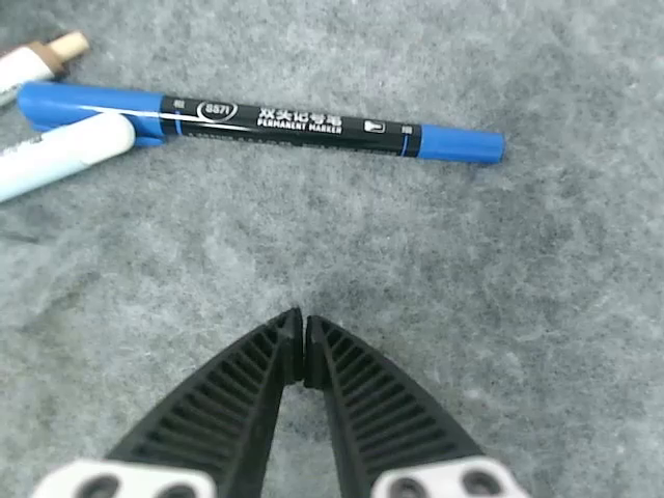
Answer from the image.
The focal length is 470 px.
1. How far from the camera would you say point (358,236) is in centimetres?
14.0 cm
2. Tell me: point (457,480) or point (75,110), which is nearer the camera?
point (457,480)
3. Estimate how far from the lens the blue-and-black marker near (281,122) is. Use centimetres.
13.3 cm
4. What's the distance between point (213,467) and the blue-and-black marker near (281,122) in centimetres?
9.1 cm
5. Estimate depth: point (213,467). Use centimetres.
7.7 cm
